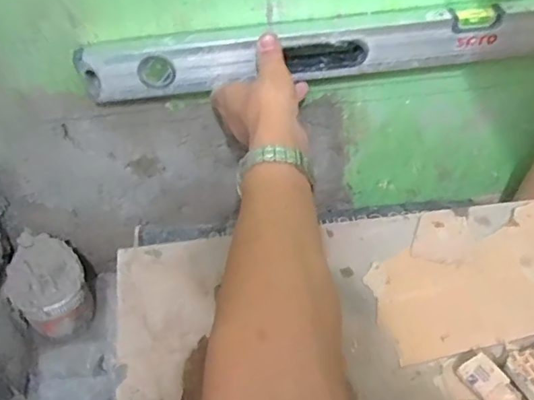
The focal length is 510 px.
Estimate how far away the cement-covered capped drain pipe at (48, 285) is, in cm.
69.8
